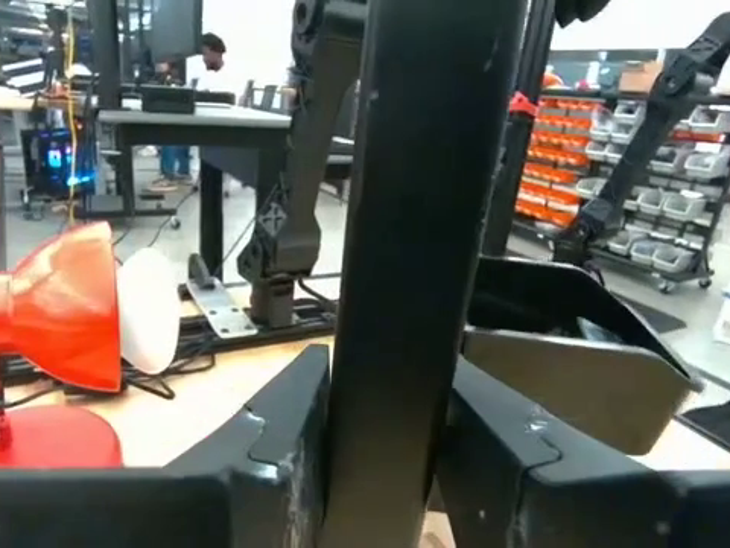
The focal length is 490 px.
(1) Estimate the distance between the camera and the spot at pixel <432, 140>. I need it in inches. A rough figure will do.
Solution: 3
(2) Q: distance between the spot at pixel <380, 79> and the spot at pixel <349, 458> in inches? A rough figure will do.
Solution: 2
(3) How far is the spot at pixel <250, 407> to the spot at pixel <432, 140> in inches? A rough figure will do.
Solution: 2
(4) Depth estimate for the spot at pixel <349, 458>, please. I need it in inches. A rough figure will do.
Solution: 3
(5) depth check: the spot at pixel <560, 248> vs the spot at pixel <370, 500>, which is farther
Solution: spot at pixel <560, 248>
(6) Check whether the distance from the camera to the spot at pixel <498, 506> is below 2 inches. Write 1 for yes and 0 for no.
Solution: 0
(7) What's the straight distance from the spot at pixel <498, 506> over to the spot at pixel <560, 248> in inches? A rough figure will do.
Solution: 36
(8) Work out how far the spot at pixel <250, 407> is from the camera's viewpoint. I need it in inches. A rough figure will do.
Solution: 3
